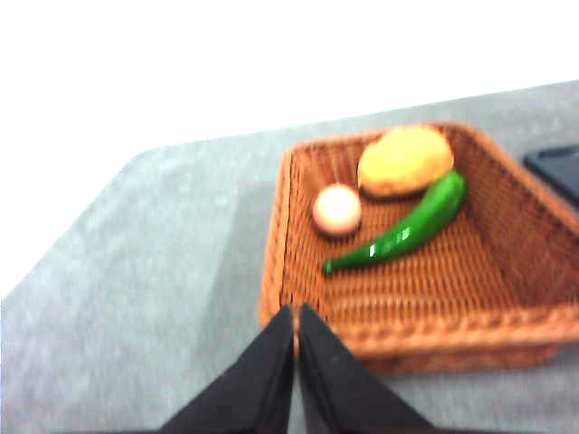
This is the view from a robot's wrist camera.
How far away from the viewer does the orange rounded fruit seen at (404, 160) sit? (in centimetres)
It's about 37.1 cm away.
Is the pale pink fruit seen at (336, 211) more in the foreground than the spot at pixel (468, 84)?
yes
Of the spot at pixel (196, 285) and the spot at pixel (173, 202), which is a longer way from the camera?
The spot at pixel (173, 202) is more distant.
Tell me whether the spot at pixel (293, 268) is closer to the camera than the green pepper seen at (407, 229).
yes
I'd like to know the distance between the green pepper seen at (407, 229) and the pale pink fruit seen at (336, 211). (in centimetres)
About 6.0 cm apart.
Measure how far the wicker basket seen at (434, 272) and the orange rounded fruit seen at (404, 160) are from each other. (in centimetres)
They're about 11.0 cm apart.
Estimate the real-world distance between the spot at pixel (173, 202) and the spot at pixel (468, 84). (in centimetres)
About 51.7 cm apart.
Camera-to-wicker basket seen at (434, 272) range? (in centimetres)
I'd say 31.5 cm.
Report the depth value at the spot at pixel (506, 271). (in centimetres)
I'd estimate 29.8 cm.
